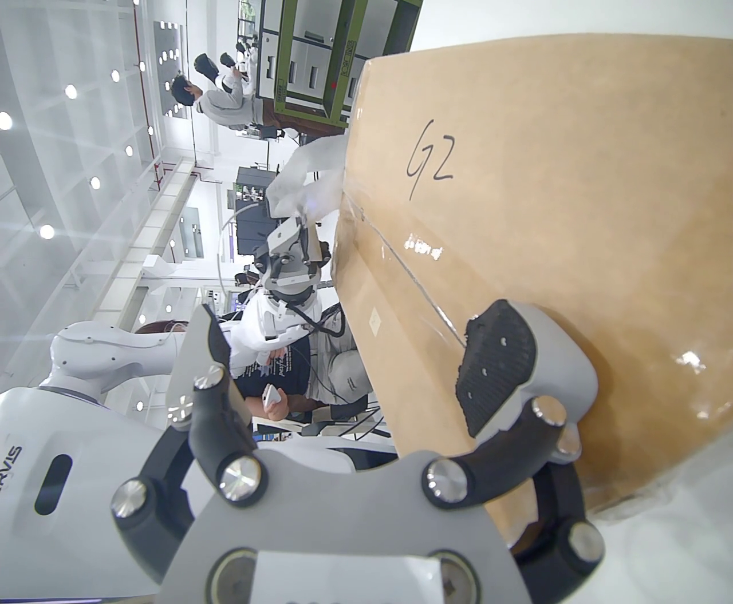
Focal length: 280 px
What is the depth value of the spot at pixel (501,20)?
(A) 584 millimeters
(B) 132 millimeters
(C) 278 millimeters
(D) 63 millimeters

C

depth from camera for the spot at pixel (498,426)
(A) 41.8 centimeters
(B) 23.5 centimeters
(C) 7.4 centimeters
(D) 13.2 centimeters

C

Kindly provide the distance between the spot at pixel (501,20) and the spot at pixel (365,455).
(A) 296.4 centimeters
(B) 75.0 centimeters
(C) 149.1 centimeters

B

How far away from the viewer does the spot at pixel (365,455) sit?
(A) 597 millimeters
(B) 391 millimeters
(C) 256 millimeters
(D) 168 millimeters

A

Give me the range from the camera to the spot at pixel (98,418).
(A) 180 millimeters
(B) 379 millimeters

B

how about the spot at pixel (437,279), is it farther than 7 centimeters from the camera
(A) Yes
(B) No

A

